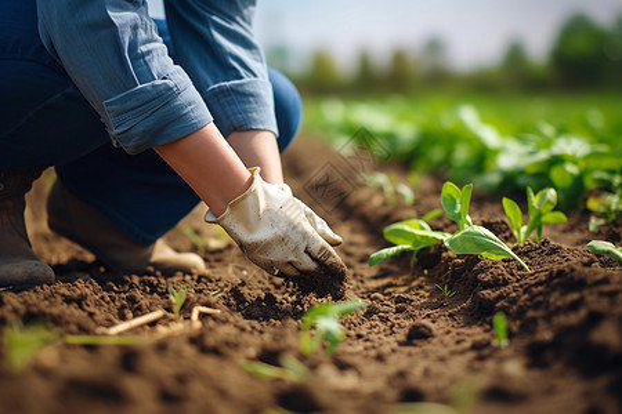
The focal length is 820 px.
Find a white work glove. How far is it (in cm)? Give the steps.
Pixel: (279, 231)
Endpoints: (231, 202), (344, 271)
Size in the image = √((344 - 231)² + (271 - 202)²) = 132 px
Actual size ≈ 16.9 cm
Depth = focal length × actual size / size in the image = 820 × 16.9 / 132 = 105.0 cm
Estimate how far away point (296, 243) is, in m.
1.052
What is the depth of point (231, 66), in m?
1.150
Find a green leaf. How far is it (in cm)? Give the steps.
Pixel: (480, 244)
Endpoints: (448, 238), (528, 268)
Size in the image = √((528 - 448)² + (268 - 238)²) = 85 px
Actual size ≈ 11.2 cm
Depth = focal length × actual size / size in the image = 820 × 11.2 / 85 = 108.0 cm
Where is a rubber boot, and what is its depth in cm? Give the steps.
Pixel: (112, 239)
Endpoints: (47, 207), (203, 272)
Size in the image = √((203 - 47)² + (272 - 207)²) = 169 px
Actual size ≈ 26.6 cm
Depth = focal length × actual size / size in the image = 820 × 26.6 / 169 = 129.1 cm
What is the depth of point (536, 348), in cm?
87.6
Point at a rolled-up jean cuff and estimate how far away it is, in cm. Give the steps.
Pixel: (156, 113)
Endpoints: (108, 129), (201, 97)
Size in the image = √((201 - 108)² + (129 - 97)²) = 98 px
Actual size ≈ 11.5 cm
Depth = focal length × actual size / size in the image = 820 × 11.5 / 98 = 96.2 cm
